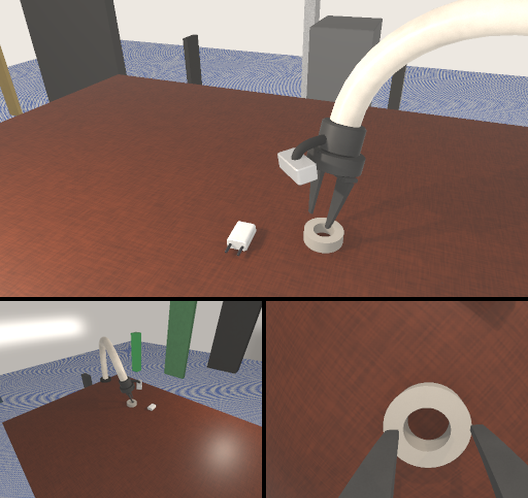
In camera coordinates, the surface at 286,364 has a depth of 6.0 inches.
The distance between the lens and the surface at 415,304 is 4.4 inches.
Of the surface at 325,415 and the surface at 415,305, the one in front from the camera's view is the surface at 415,305.
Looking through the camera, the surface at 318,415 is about 6.0 inches away.
